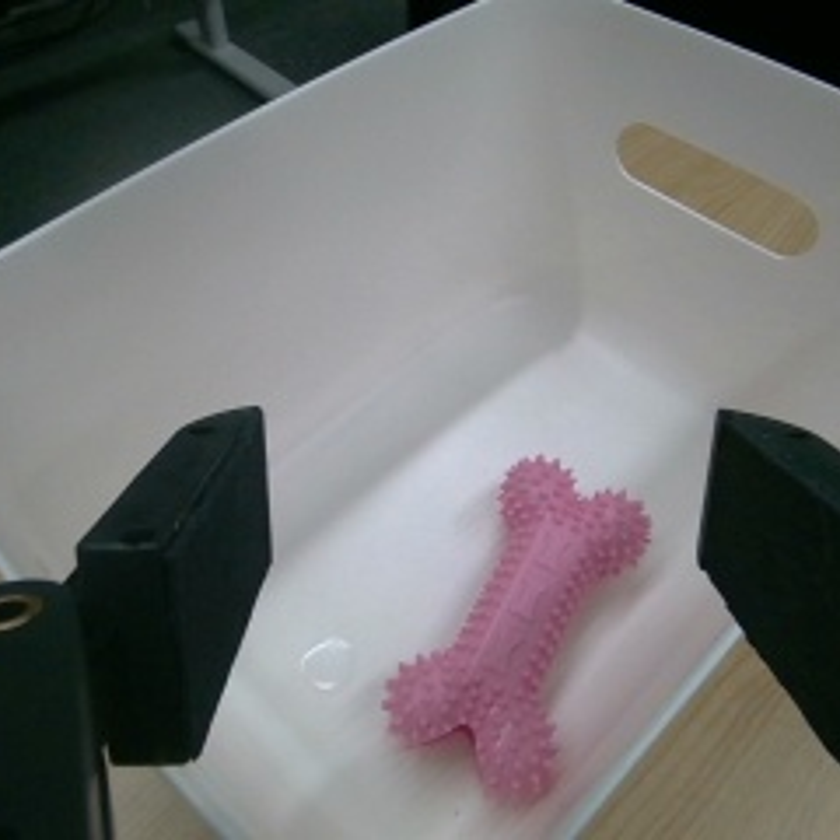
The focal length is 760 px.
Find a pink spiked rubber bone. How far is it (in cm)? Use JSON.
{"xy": [467, 691], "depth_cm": 24.0}
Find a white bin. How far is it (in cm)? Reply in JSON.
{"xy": [393, 267], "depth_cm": 31.4}
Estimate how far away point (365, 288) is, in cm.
30.9
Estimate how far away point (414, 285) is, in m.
0.331
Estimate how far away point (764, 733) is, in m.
0.265
